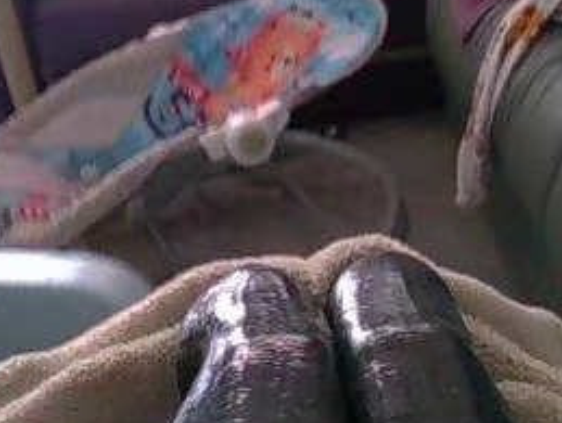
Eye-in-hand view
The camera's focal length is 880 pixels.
> Camera-to-point (493,129) range? No need to be exact.
~105 cm
> Tell me the distance from the viewpoint to point (37,319). No need to be exact.
~35 cm
> Is point (74,387) or point (320,391) the nearer one?
point (320,391)
> How far do you reckon point (493,129) is from point (37,319)? No need to be exact.
~79 cm
